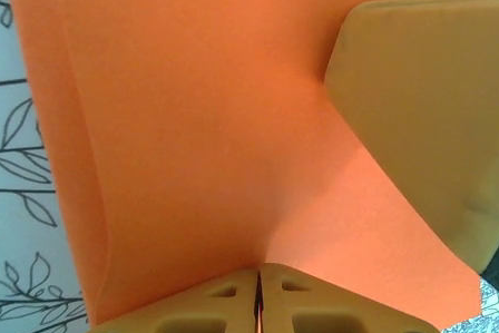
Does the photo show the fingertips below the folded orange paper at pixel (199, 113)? yes
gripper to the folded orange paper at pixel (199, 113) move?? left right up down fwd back 0.010 m to the left, 0.043 m up, 0.006 m back
